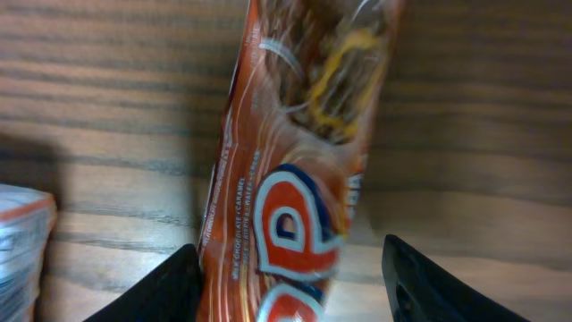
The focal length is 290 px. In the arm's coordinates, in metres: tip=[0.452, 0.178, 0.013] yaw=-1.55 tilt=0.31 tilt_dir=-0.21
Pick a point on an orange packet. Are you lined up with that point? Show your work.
Orange packet: pixel (318, 41)
Going straight down, the gripper lands at: (282, 266)
Error right in the picture ≈ 0.008 m
Error up in the picture ≈ 0.069 m
Picture right, in the arm's axes = (cos(yaw), sin(yaw)) = (cos(-1.55), sin(-1.55)) = (0.021, -1.000)
Picture up, in the arm's axes = (-sin(yaw), cos(yaw)) = (1.000, 0.021)
Move = error right × picture right + error up × picture up = 0.008 × (0.021, -1.000) + 0.069 × (1.000, 0.021) = (0.069, -0.007) m
New position = tip + move = (0.452, 0.178) + (0.069, -0.007) = (0.521, 0.171) m
Distance to move = √(0.069² + (-0.007)²) = 0.069 m
Lined up (within 0.02 m)? 0.069 ≥ 0.02, so no
